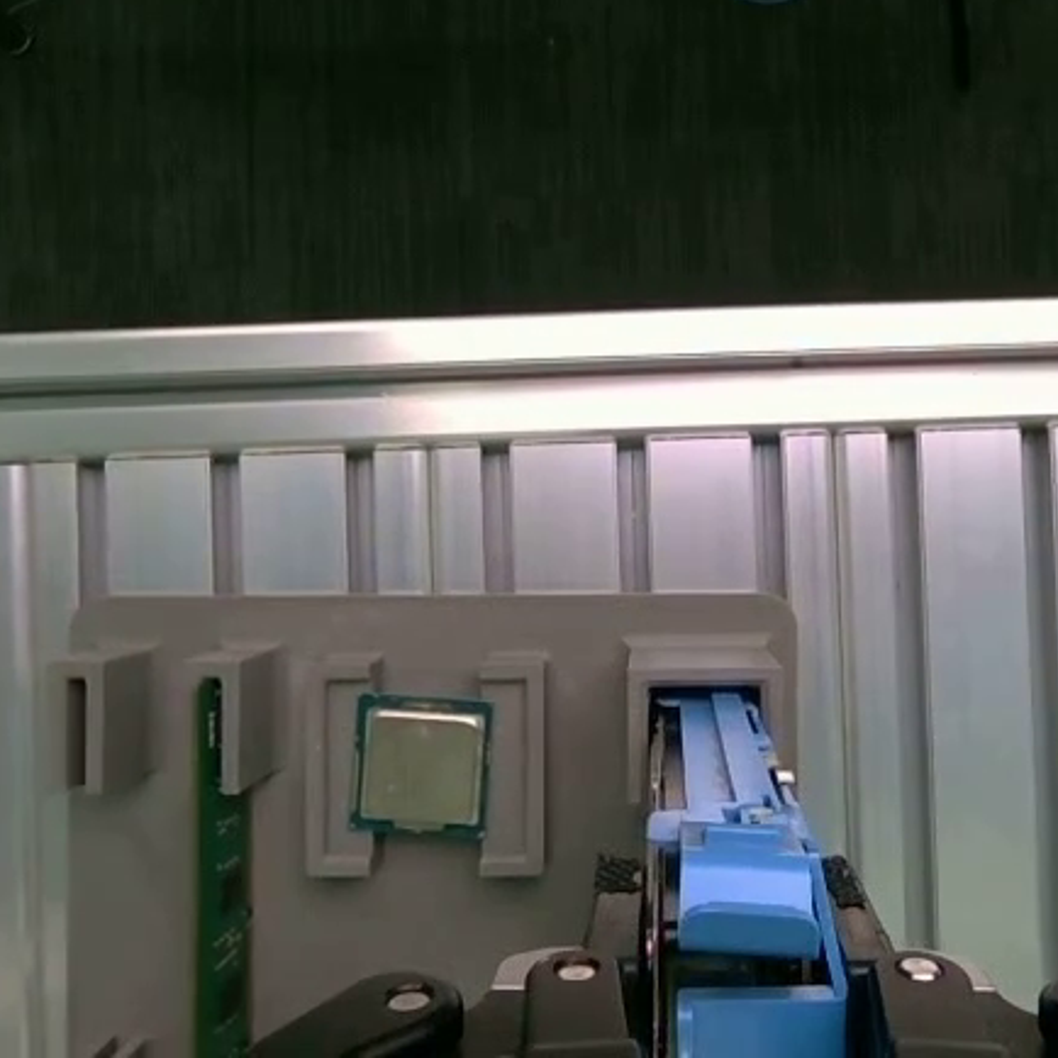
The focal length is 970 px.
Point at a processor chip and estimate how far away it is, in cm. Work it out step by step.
Pixel: (422, 769)
Endpoints: (355, 761), (489, 770)
Size in pixels = sqrt((489 - 355)^2 + (770 - 761)^2) = 134 px
Physical size ≈ 3.6 cm
Depth = focal length * physical size / size in pixels = 970 * 3.6 / 134 = 26.1 cm
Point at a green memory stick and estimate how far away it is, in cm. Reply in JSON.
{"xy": [210, 866], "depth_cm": 25.1}
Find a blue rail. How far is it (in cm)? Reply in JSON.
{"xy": [732, 852], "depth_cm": 13.5}
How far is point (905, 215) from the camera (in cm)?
111.2
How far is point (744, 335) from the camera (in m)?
0.283
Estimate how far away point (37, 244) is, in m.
1.098
